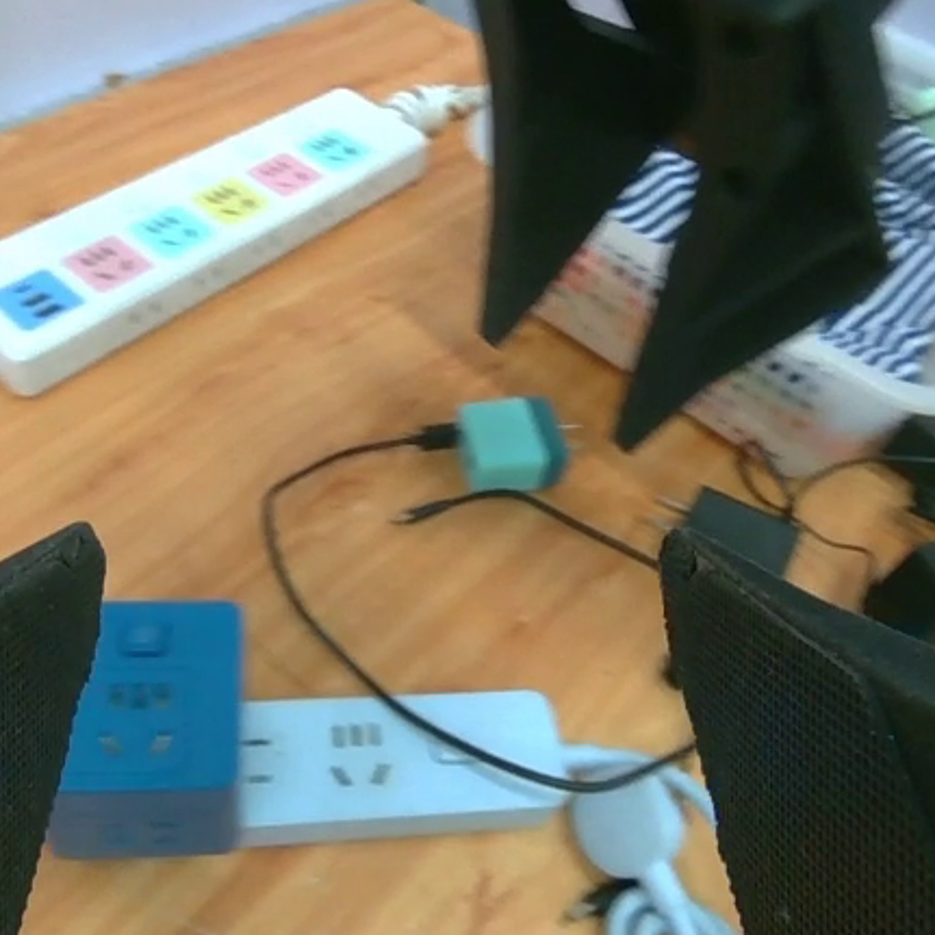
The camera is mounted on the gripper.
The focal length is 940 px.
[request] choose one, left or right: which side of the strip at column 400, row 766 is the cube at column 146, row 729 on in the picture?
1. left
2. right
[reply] 1.
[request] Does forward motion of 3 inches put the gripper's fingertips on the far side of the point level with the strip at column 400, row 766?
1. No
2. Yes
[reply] 2.
